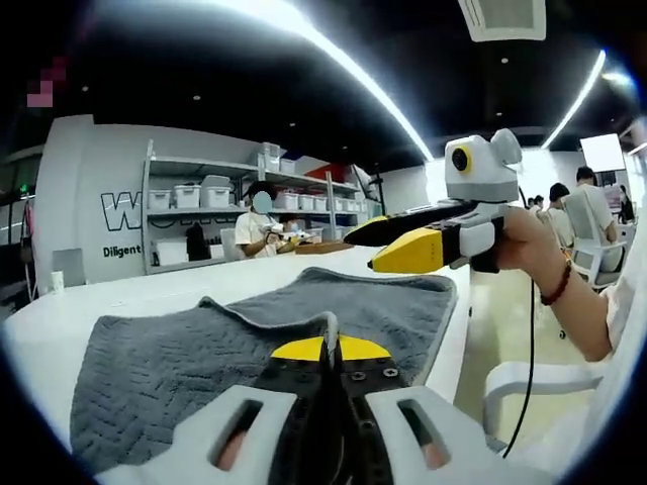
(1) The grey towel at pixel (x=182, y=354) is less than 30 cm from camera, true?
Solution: yes
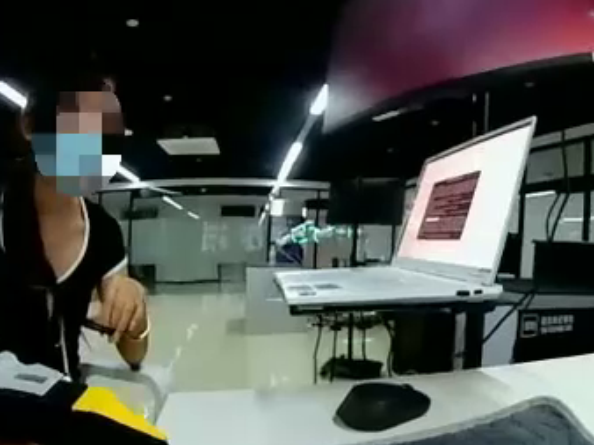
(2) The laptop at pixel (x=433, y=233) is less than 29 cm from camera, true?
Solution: no
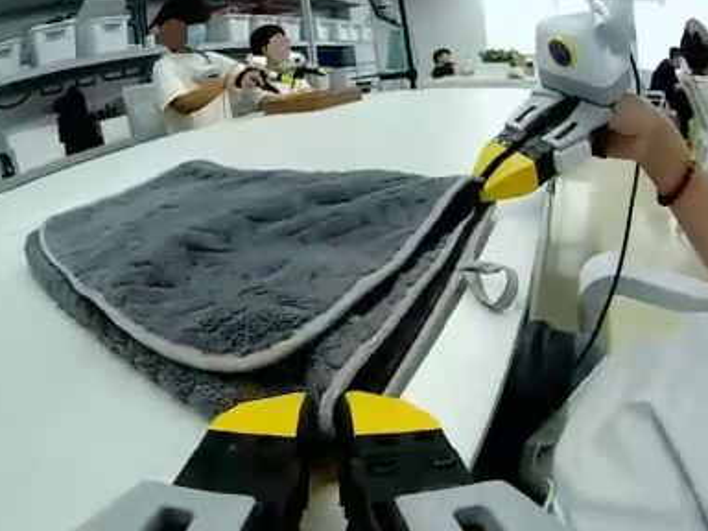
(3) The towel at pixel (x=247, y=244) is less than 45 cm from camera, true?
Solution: yes
